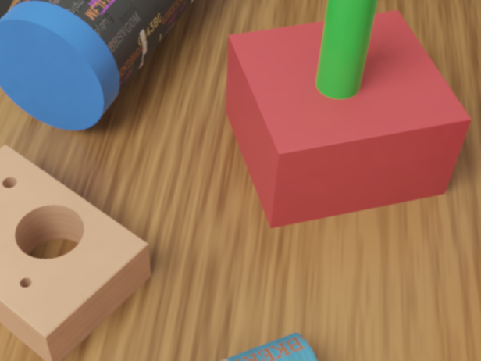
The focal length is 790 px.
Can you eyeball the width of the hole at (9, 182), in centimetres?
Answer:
0.6
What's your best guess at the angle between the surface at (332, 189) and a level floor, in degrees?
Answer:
90
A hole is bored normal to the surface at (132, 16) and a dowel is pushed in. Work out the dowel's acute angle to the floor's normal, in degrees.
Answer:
58
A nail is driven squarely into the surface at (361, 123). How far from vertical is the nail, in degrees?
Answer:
0
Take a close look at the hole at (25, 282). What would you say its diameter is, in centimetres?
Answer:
0.5
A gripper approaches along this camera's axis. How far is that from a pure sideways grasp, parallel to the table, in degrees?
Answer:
49
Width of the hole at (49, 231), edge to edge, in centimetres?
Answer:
2.8
